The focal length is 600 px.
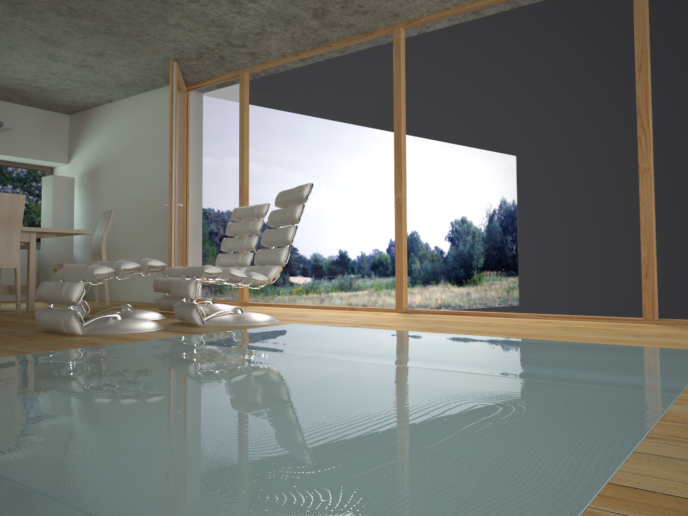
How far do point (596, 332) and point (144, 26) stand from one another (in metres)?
4.28

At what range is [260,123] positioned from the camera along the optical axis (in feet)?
19.8

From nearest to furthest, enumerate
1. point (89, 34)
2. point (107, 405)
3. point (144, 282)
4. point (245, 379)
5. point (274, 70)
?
point (107, 405), point (245, 379), point (89, 34), point (274, 70), point (144, 282)

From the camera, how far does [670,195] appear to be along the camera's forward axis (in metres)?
3.82

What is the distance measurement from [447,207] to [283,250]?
147 centimetres

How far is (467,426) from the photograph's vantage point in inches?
53.7

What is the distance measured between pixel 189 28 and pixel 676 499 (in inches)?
201

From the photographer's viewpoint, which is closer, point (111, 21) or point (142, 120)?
point (111, 21)

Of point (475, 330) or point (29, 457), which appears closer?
point (29, 457)

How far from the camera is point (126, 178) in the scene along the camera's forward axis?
7137 mm

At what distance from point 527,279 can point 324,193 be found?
6.70 feet

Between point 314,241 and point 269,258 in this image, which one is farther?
point 314,241

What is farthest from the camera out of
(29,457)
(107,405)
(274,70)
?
(274,70)

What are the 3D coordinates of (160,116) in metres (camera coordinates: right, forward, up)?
(-2.09, 6.79, 1.41)

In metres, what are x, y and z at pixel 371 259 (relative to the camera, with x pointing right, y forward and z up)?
(0.24, 5.18, -0.16)

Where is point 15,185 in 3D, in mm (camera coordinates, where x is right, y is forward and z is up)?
(-4300, 7803, 712)

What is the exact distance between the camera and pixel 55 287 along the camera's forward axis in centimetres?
338

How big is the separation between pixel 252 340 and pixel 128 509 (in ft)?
7.13

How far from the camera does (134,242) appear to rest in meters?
6.99

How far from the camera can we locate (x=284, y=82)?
5.87 metres

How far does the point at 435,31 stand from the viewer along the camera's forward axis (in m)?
4.89

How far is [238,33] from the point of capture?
525cm

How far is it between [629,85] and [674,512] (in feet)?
12.2
